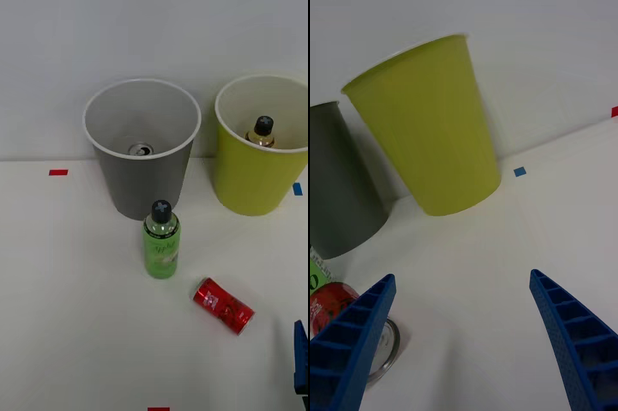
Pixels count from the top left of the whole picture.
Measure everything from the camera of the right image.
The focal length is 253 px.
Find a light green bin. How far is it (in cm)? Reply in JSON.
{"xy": [428, 122], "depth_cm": 33.7}
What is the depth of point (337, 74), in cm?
47.1
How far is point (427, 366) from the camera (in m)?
0.192
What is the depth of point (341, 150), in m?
0.412
